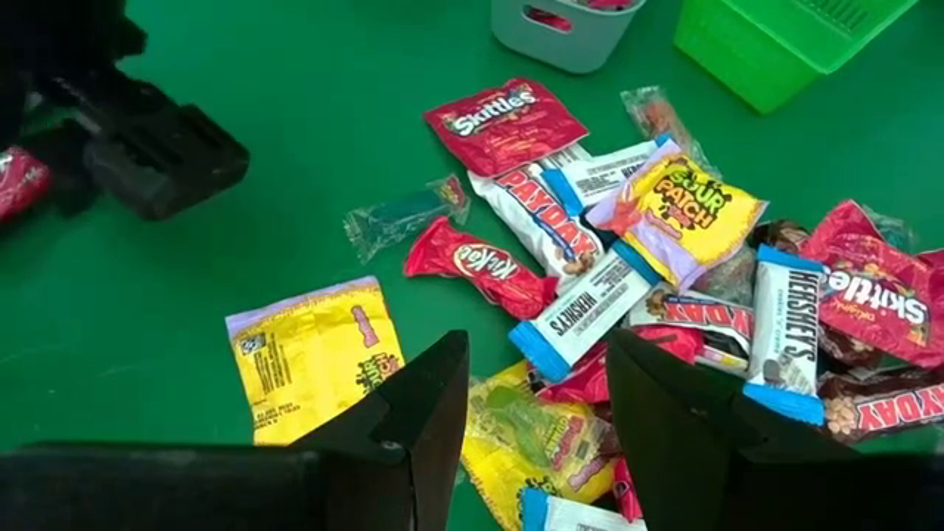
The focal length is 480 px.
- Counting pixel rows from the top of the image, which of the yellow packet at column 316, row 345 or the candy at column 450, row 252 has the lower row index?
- the candy
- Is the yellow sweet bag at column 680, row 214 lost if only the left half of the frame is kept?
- yes
